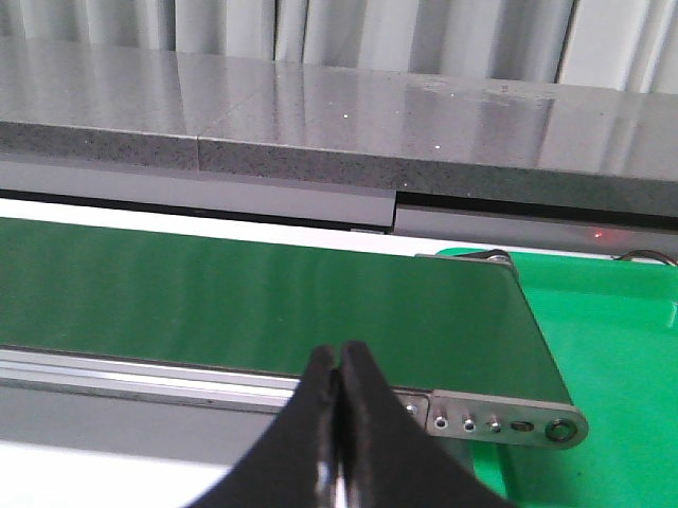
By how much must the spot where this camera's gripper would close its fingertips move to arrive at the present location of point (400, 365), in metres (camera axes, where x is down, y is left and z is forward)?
(0.037, -0.033, 0.174)

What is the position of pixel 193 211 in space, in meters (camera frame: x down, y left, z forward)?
(-0.036, 0.167, 0.615)

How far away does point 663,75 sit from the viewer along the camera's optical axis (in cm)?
105.2

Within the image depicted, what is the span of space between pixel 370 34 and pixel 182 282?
890mm

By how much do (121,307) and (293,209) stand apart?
30.5cm

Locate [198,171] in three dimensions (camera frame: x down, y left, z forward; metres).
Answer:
(-0.079, 0.154, 0.588)

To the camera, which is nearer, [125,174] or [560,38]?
[125,174]

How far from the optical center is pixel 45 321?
12.04 inches

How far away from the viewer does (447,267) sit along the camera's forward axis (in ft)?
1.30

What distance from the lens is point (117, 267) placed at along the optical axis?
1.205 ft

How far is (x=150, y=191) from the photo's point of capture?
606 millimetres

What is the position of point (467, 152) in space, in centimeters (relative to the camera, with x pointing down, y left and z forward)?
(-10.0, -14.9, 58.8)

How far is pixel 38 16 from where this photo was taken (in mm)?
1110

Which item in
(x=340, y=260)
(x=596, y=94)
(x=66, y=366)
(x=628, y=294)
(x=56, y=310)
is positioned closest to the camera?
(x=66, y=366)

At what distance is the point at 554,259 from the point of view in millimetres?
499

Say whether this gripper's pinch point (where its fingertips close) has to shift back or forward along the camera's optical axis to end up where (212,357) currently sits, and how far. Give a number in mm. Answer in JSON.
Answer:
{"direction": "forward", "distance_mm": 170}

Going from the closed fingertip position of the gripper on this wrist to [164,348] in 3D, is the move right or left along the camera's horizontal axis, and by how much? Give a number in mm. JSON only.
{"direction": "left", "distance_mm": 98}

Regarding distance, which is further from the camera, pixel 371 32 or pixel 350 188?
pixel 371 32

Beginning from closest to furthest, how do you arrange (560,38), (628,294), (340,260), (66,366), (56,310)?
(66,366)
(56,310)
(340,260)
(628,294)
(560,38)

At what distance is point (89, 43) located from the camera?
1122 mm

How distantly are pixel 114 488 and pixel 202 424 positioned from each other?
0.06 metres

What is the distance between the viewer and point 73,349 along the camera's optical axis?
0.937ft

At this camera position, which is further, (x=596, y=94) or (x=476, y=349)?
(x=596, y=94)

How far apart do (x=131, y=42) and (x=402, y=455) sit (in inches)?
49.17

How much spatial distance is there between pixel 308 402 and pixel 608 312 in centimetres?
47.1

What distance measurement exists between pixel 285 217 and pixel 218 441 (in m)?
0.34

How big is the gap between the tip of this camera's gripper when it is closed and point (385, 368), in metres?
0.18
